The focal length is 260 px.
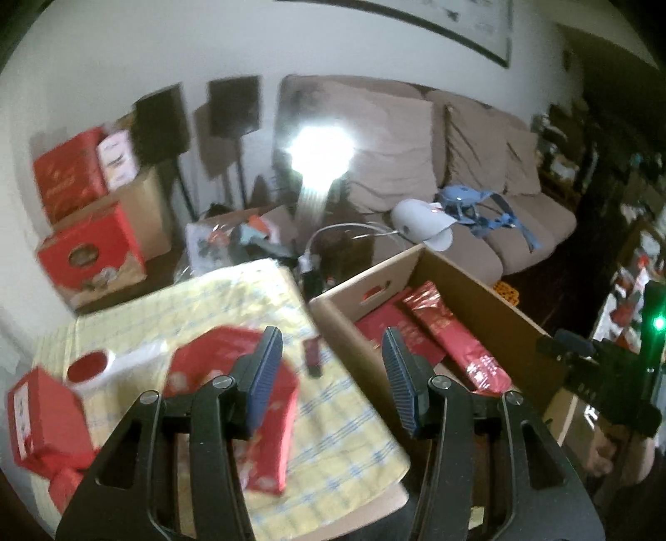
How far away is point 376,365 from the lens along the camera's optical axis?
0.899ft

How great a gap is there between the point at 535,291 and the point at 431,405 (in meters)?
1.684

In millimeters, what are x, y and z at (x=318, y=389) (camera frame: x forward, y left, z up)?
(274, 14, -143)

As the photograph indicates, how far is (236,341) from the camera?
275mm

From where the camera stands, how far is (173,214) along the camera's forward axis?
36.09 inches

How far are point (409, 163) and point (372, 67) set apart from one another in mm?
551

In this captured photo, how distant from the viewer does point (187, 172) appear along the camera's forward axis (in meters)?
0.945

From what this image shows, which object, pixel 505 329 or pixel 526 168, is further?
pixel 526 168

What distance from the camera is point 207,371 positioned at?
24.7cm

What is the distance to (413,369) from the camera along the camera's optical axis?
88mm

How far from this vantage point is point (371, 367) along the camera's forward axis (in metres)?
0.284

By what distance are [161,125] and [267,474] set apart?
0.845m

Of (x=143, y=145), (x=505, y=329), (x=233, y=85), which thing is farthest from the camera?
(x=233, y=85)

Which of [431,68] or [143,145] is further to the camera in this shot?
[431,68]

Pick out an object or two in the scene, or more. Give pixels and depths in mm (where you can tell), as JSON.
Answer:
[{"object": "lamp glares", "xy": [321, 154], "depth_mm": 594}, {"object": "open cardboard box", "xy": [479, 287], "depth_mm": 376}, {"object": "blurred red packet", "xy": [279, 420], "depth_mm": 221}, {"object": "red roll", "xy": [90, 368]}, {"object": "red box", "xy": [42, 412]}]

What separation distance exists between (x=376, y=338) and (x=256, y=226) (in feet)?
1.827

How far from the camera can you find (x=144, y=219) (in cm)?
61.2

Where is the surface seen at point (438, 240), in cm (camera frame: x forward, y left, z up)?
(80.6, -36.4, 8.9)
